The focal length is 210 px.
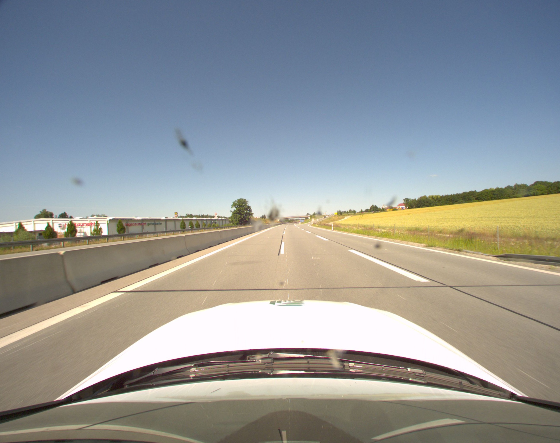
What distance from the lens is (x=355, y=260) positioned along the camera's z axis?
8.18 m

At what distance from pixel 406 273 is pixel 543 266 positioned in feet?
15.4

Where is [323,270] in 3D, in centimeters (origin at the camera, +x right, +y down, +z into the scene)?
(126, 154, 656)

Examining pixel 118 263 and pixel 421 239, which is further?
pixel 421 239

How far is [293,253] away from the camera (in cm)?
1012

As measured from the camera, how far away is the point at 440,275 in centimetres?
567

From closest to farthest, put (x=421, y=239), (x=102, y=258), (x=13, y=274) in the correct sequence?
(x=13, y=274)
(x=102, y=258)
(x=421, y=239)

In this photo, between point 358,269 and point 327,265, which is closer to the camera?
point 358,269

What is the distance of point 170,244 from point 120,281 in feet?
12.6

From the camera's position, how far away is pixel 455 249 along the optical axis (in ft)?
33.3

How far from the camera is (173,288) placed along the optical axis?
16.1ft

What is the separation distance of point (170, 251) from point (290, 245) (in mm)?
6823

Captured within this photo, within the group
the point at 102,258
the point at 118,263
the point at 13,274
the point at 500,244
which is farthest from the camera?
the point at 500,244

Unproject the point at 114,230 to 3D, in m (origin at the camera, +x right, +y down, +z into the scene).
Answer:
(-60.60, 3.53, 74.97)

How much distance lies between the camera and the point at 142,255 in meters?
7.68

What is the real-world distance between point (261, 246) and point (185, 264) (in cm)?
582

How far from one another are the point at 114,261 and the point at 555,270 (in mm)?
13126

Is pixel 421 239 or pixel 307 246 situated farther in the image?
pixel 421 239

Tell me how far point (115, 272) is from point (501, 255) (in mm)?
13565

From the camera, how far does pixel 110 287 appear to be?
515 cm

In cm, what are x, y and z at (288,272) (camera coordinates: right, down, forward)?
(15, 155, 627)

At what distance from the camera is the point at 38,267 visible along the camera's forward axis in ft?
14.7

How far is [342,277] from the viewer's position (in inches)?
222
